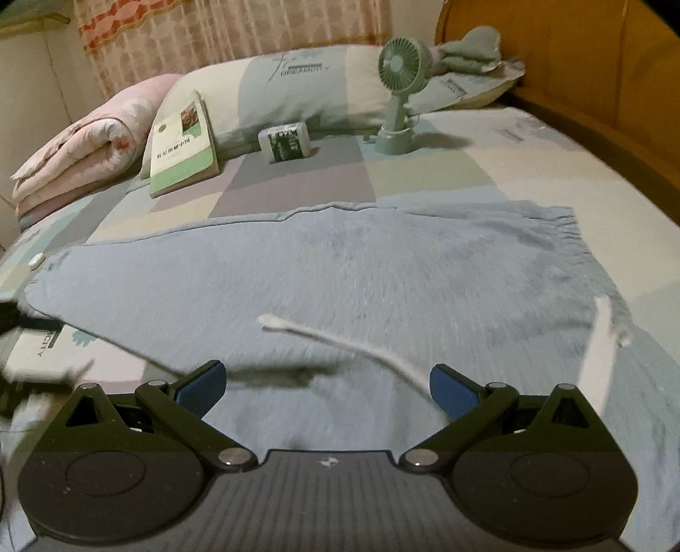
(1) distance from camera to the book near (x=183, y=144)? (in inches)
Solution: 23 inches.
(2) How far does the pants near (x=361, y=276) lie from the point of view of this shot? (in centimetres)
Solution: 28 centimetres.
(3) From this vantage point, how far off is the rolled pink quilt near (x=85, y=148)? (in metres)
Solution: 0.68 metres.
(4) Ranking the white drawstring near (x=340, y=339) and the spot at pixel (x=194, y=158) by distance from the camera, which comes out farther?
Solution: The spot at pixel (x=194, y=158).
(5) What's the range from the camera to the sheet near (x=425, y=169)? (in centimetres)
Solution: 43 centimetres.
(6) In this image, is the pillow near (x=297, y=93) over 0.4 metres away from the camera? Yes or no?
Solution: Yes.
